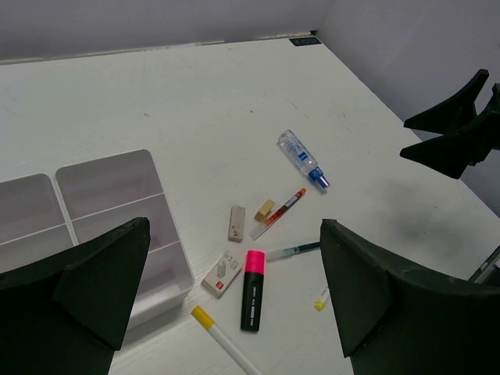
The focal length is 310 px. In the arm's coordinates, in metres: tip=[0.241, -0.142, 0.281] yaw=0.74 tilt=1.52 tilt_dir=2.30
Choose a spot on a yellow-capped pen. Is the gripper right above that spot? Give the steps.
Yellow-capped pen: pixel (198, 312)
Going straight down, the gripper lands at: (169, 335)
Error right in the image ≈ 0.032 m
Error up in the image ≈ 0.026 m
Image right, in the arm's axes = (cos(yaw), sin(yaw)) = (cos(0.74), sin(0.74)) = (0.738, 0.674)
Image up, in the arm's axes = (-sin(yaw), cos(yaw)) = (-0.674, 0.738)
Move = error right × image right + error up × image up = 0.032 × (0.738, 0.674) + 0.026 × (-0.674, 0.738) = (0.006, 0.041) m
Goal = tip + move = (0.241, -0.142) + (0.006, 0.041) = (0.247, -0.101) m
Distance to move = √(0.006² + 0.041²) = 0.041 m
Lined up (within 0.02 m)? 0.041 ≥ 0.02, so no
